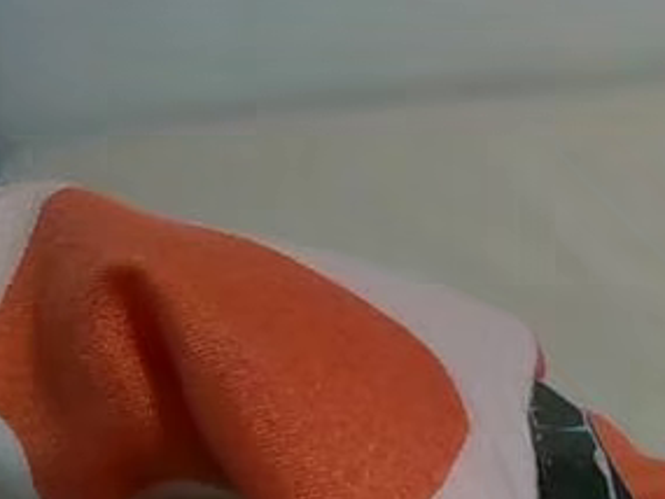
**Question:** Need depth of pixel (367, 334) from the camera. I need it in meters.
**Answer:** 0.078 meters

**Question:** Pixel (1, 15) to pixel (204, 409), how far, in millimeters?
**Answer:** 866 millimeters

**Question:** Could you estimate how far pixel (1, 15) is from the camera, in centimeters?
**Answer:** 86.2 centimeters

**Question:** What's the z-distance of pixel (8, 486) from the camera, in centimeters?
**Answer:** 9.1 centimeters

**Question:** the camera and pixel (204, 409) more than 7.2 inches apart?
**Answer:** no

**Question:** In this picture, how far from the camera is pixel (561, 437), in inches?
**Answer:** 3.2 inches

